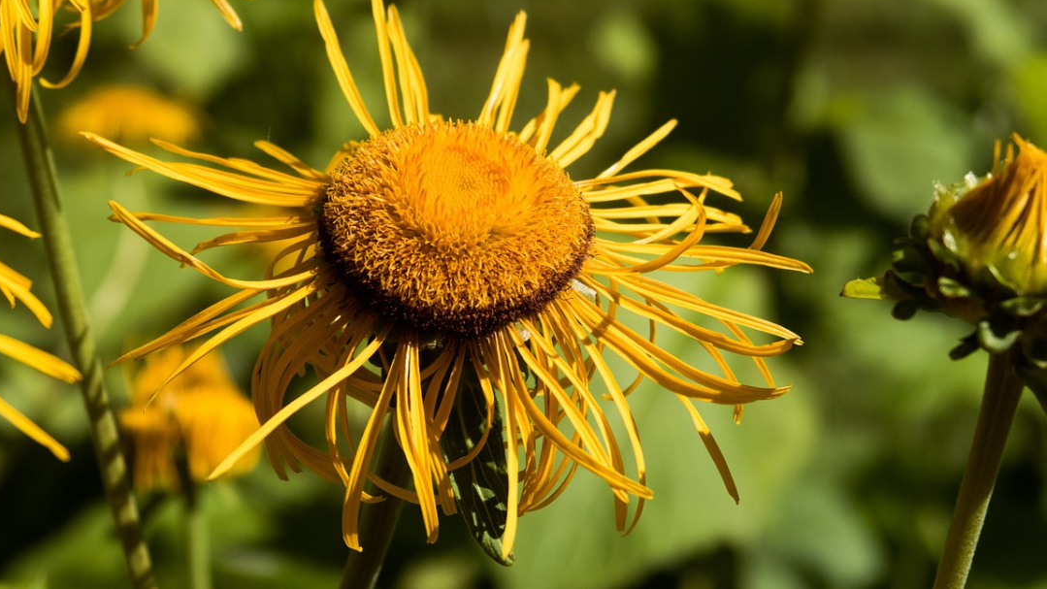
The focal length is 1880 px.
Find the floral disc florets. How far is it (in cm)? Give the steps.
Position in the image: (454, 226)
Opposite edges: (321, 214), (589, 240)
Size in pixels = √((589 − 321)² + (240 − 214)²) = 269 px
Real size ≈ 3.2 cm
Depth = focal length × real size ÷ size in pixels = 1880 × 3.2 ÷ 269 = 22.4 cm
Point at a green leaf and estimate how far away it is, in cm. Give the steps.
Position in the image: (482, 467)
Opposite edges: (464, 369), (499, 563)
Size in pixels = √((499 − 464)² + (563 − 369)²) = 197 px
Real size ≈ 2.3 cm
Depth = focal length × real size ÷ size in pixels = 1880 × 2.3 ÷ 197 = 21.9 cm
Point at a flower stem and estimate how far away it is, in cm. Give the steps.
Position in the image: (195, 528)
Opposite edges: (185, 455), (202, 588)
Size in pixels = √((202 − 185)² + (588 − 455)²) = 134 px
Real size ≈ 2.1 cm
Depth = focal length × real size ÷ size in pixels = 1880 × 2.1 ÷ 134 = 29.5 cm
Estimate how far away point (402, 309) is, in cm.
22.1
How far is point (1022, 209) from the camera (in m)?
0.220
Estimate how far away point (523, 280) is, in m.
0.222
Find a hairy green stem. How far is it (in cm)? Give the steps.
Position in the image: (81, 343)
Opposite edges: (1, 74), (141, 587)
Size in pixels = √((141 − 1)² + (587 − 74)²) = 532 px
Real size ≈ 6.5 cm
Depth = focal length × real size ÷ size in pixels = 1880 × 6.5 ÷ 532 = 23.0 cm
